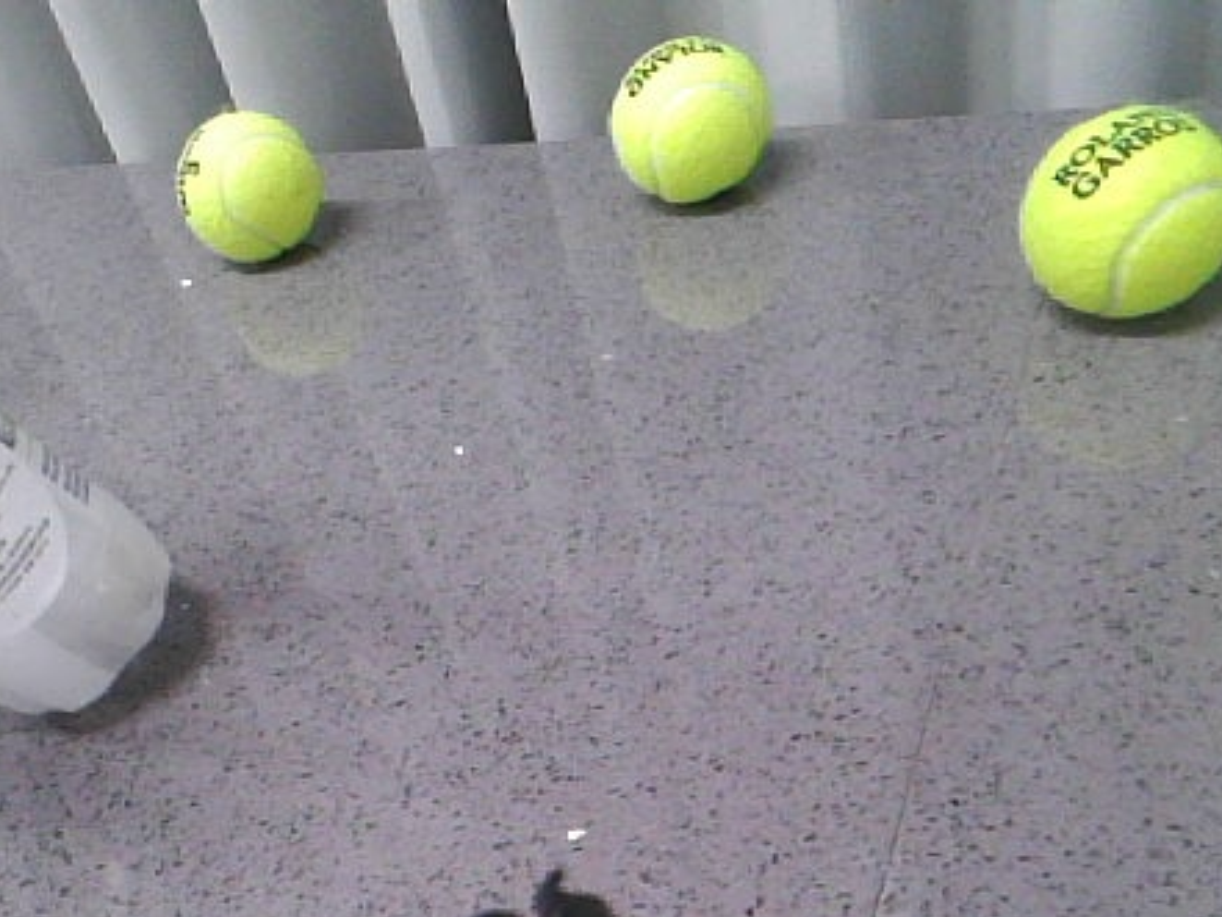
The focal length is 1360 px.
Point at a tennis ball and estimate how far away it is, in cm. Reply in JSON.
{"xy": [1137, 195], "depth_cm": 43.6}
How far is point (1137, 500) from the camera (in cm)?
40.8
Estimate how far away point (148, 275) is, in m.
0.712
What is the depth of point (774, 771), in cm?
36.2
